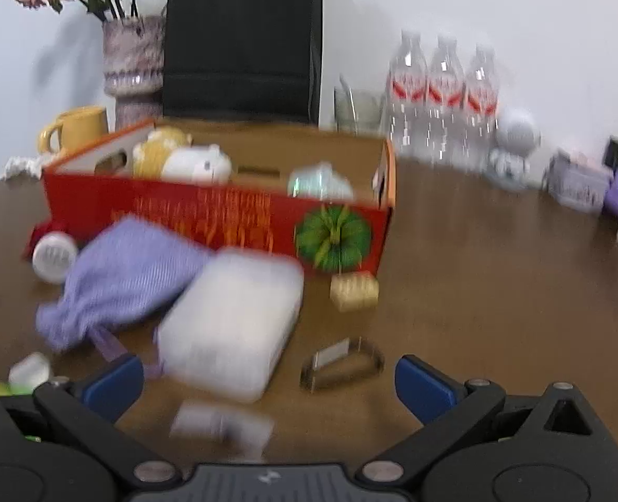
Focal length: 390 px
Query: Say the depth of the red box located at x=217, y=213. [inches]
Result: 11.8 in
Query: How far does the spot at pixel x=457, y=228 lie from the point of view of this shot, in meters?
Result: 0.427 m
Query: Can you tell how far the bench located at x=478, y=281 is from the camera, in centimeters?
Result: 33.3 cm
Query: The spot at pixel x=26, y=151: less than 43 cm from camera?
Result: no
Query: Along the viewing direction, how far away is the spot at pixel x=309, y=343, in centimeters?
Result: 24.9 cm
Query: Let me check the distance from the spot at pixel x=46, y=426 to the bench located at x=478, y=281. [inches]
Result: 13.5 in
